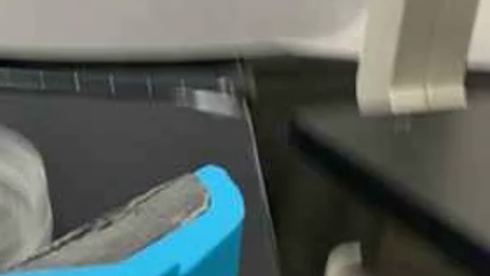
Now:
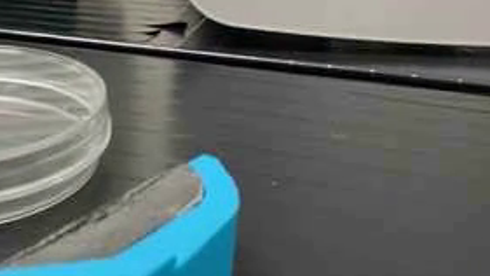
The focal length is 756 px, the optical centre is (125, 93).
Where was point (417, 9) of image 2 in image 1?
[75, 12]
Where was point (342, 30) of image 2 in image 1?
[16, 34]
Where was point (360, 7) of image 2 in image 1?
[28, 13]
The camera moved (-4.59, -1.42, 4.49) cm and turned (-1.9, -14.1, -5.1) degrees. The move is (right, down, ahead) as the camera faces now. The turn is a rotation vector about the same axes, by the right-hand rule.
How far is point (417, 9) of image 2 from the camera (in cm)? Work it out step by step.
Match in image 1: (75, 12)
Lens distortion: small
Without the rotation = (75, 12) rotated by (1.9, 14.1, 5.1) degrees = (271, -11)
Shift in x = 271 - 417 = -146 px
Pixels from centre = 271 - 125 = 146 px
Depth = (focal length × move right - pixels from centre × move ahead) / shift = (756 × (-4.59) - 146 × 4.49) / (-146) = (-3470.04 - 655.54) / (-146) = -4125.58 / (-146) = 28.3 cm
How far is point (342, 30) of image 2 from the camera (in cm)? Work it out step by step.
Match in image 1: (16, 34)
Lens distortion: small
Without the rotation = (16, 34) rotated by (1.9, 14.1, 5.1) degrees = (210, 8)
Shift in x = 210 - 342 = -132 px
Pixels from centre = 210 - 125 = 85 px
Depth = (focal length × move right - pixels from centre × move ahead) / shift = (756 × (-4.59) - 85 × 4.49) / (-132) = (-3470.04 - 381.65) / (-132) = -3851.69 / (-132) = 29.2 cm
